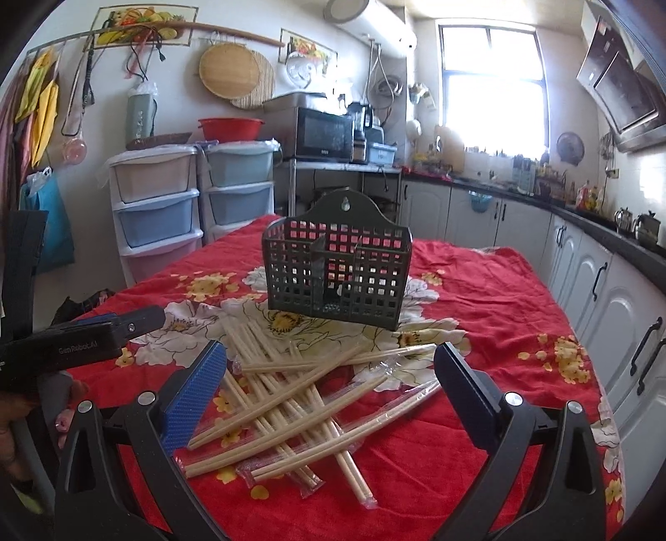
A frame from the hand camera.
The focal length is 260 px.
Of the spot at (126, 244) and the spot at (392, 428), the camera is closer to the spot at (392, 428).
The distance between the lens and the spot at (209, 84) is 903mm.
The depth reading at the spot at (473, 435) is 64mm.
